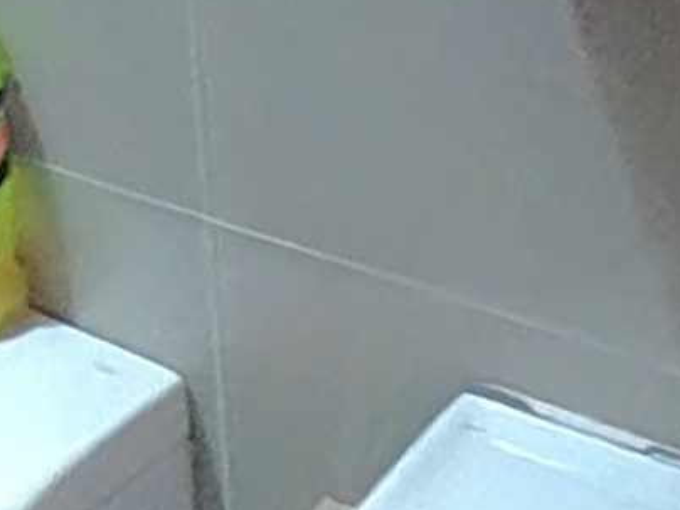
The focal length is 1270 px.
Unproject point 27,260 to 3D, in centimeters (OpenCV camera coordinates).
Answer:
(-19.1, 0.3, 76.5)

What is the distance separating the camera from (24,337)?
0.76m

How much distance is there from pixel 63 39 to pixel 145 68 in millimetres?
64

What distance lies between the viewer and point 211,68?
62.3 centimetres

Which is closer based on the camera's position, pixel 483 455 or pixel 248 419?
pixel 483 455

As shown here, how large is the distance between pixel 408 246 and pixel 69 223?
0.23m

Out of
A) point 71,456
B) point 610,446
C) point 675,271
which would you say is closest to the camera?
point 675,271

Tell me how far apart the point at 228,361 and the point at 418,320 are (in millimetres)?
144

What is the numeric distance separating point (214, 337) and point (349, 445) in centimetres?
9.7

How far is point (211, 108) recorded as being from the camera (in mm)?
638

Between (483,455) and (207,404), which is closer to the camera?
(483,455)

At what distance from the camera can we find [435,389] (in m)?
0.64

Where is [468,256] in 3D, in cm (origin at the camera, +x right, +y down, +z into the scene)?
(5.7, 0.1, 58.0)

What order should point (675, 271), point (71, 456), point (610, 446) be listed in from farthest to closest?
point (71, 456), point (610, 446), point (675, 271)

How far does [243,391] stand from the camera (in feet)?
2.37

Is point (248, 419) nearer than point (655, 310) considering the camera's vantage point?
No

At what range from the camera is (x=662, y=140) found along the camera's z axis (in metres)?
0.47

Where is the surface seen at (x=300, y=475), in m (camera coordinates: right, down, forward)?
(-0.023, 0.124, 0.722)

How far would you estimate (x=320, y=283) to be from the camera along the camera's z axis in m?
0.65

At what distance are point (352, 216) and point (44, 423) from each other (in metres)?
0.23

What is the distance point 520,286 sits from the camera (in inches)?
22.48

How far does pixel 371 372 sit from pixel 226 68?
173mm

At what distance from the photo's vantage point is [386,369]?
652 mm
